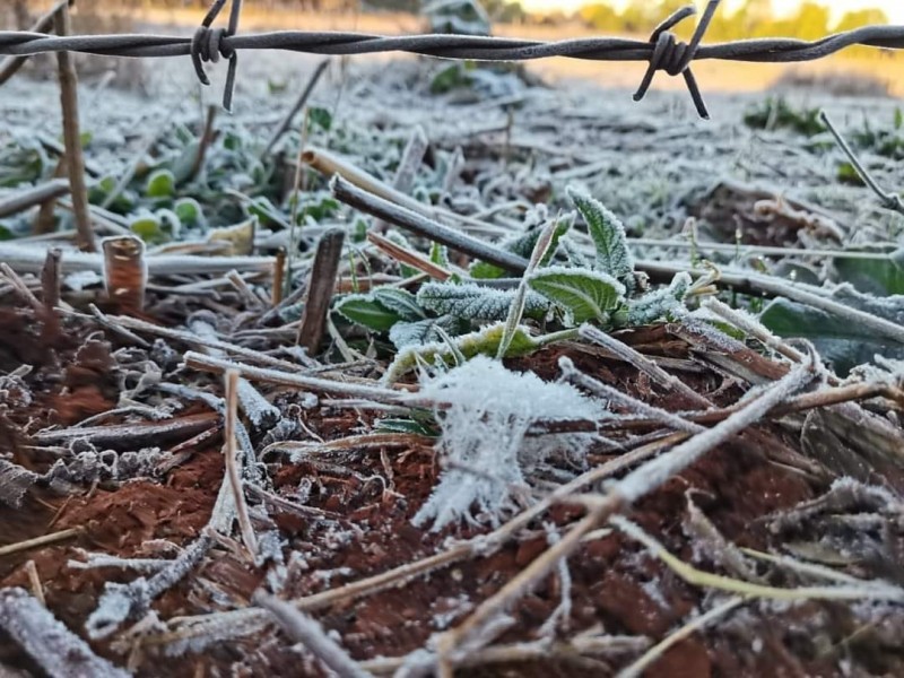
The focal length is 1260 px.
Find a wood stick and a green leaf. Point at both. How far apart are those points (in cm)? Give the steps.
Wood stick: pixel (425, 226), depth ≈ 51.1 cm
Green leaf: pixel (461, 347), depth ≈ 45.0 cm
Offset across the image ≈ 5.1 cm
Depth offset = 51.1 − 45.0 = 6.1 cm
Straight-line distance = √(offset across the image² + depth offset²) = √(5.1² + 6.1²) = 8.0 cm
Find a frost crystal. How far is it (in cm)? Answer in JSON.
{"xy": [497, 437], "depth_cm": 39.9}
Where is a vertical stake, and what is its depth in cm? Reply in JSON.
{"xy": [321, 289], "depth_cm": 54.1}
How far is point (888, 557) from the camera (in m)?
0.372
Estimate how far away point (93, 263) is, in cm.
61.1
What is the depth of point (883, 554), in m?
0.373
